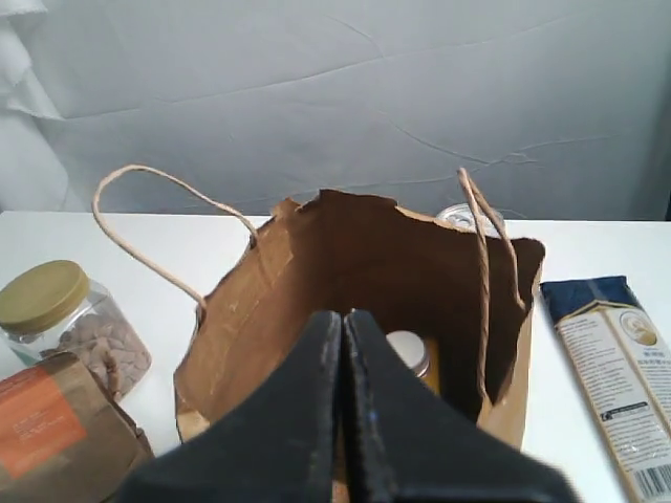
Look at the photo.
The actual distance between the paper bag near (315, 272) and the point at (542, 123) is close to 62.5 centimeters.
The depth of the paper bag near (315, 272) is 43.9 centimeters.
Seen from the camera, of the point at (635, 190) and the point at (651, 364) the further one is the point at (635, 190).
The point at (55, 39) lies at roughly 99.3 centimeters from the camera.
From the point at (635, 190) to the point at (651, 364) it is 54.8 centimeters.
